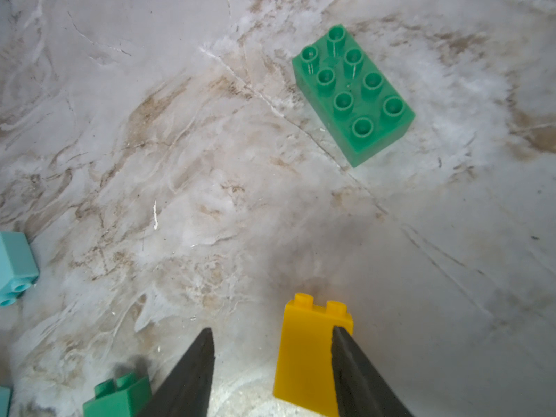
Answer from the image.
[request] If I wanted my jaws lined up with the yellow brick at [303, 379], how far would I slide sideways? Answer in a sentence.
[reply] The horizontal offset in the image from the tool tip to the yellow brick at [303, 379] is 1.3 cm right.
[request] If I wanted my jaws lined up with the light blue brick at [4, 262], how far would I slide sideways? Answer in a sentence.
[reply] The horizontal offset in the image from the tool tip to the light blue brick at [4, 262] is 19.0 cm left.
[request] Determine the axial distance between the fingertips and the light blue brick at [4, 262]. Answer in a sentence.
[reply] Along the tool axis, the light blue brick at [4, 262] sits beyond the tool tip by 6.6 cm.
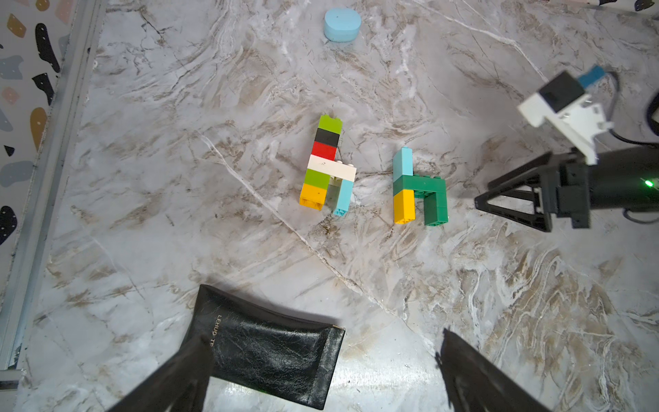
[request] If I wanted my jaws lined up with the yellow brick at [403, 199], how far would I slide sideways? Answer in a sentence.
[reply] The horizontal offset in the image from the tool tip to the yellow brick at [403, 199] is 10.6 cm right.
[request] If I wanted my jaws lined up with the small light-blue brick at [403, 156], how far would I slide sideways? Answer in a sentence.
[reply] The horizontal offset in the image from the tool tip to the small light-blue brick at [403, 156] is 11.3 cm right.
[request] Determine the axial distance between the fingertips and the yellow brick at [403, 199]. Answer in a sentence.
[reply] Along the tool axis, the yellow brick at [403, 199] sits beyond the tool tip by 22.6 cm.
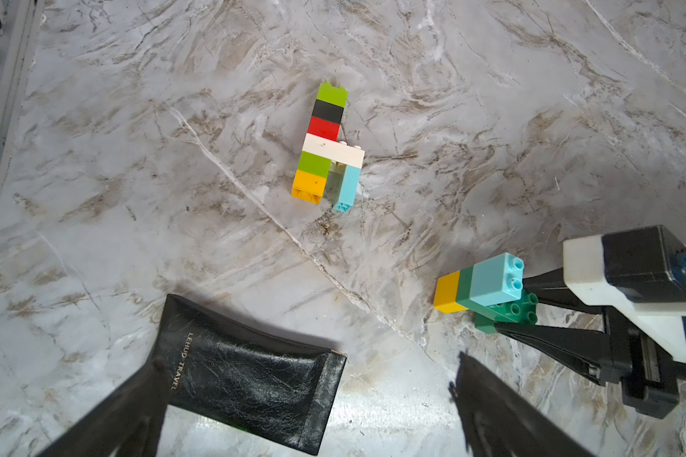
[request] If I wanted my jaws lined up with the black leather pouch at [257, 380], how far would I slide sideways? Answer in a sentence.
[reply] The horizontal offset in the image from the tool tip to the black leather pouch at [257, 380] is 5.0 cm left.
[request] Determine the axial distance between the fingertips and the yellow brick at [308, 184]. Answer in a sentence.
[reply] Along the tool axis, the yellow brick at [308, 184] sits beyond the tool tip by 21.2 cm.
